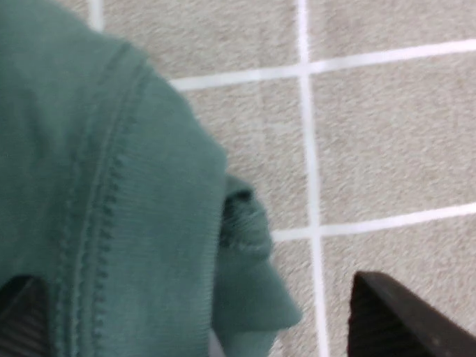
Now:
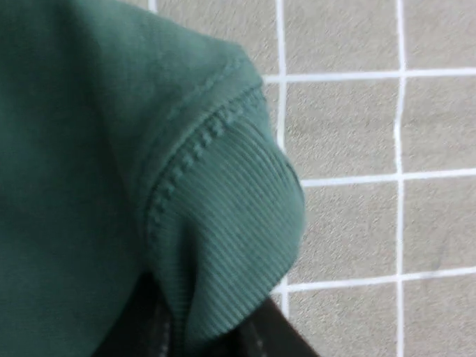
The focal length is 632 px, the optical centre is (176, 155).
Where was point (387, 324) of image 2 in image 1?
out of view
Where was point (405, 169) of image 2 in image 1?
out of view
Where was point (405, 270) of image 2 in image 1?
out of view
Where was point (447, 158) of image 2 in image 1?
out of view
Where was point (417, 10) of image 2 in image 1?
out of view
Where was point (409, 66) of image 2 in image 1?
out of view
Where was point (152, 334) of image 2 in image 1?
on the gripper
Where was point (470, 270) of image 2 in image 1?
out of view
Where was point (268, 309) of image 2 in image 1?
on the gripper
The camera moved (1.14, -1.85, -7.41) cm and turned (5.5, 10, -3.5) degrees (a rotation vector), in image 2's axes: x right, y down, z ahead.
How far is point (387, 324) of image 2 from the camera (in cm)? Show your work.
Same point in image 1: out of view, so can't triangulate
Depth by eye: about 24.9 cm
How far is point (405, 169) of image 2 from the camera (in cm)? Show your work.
Same point in image 1: out of view, so can't triangulate
Depth by eye: about 24.7 cm
